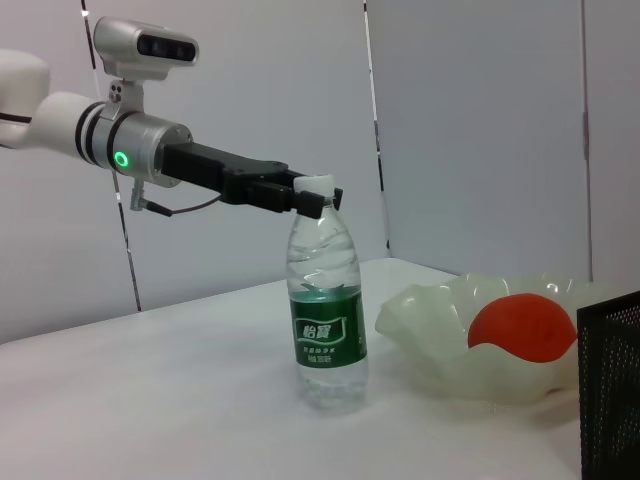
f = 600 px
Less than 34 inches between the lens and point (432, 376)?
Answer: yes
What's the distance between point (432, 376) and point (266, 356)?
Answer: 8.8 inches
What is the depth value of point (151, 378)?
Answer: 24.1 inches
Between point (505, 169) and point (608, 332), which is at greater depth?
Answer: point (505, 169)
